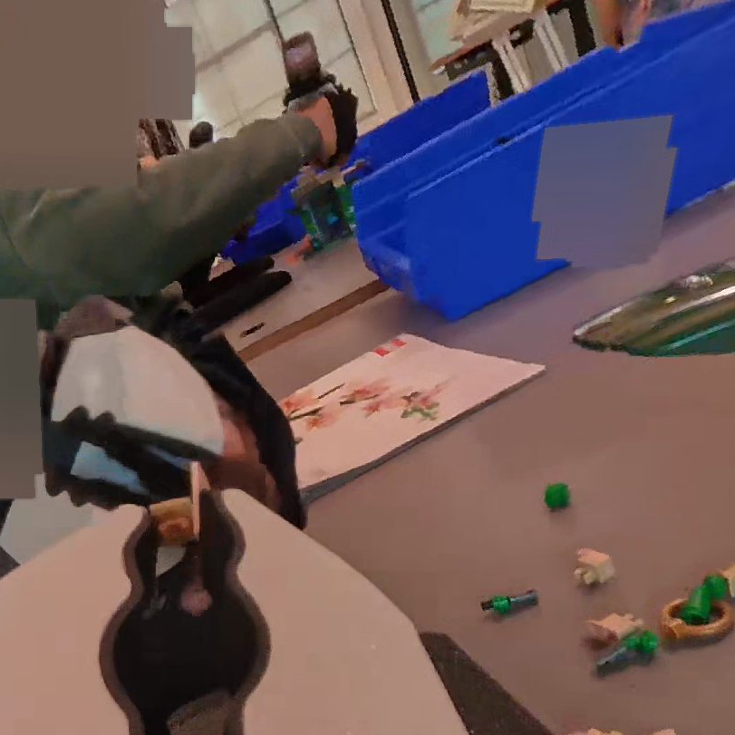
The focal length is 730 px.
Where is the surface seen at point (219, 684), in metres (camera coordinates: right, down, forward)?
(-0.067, 0.147, 0.312)

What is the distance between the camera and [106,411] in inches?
6.51

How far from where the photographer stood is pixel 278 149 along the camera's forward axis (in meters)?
0.879

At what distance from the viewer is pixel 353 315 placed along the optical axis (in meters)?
0.796

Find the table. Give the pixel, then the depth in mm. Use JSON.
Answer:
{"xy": [499, 449], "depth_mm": 399}

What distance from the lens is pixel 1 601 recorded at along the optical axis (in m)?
0.085

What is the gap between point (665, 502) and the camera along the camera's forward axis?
0.307m

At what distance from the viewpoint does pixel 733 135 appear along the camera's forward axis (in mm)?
646

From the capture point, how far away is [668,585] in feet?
0.858

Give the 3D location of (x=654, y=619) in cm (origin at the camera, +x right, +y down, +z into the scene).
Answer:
(8.9, 8.3, 24.7)

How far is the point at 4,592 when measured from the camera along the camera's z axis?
87 mm
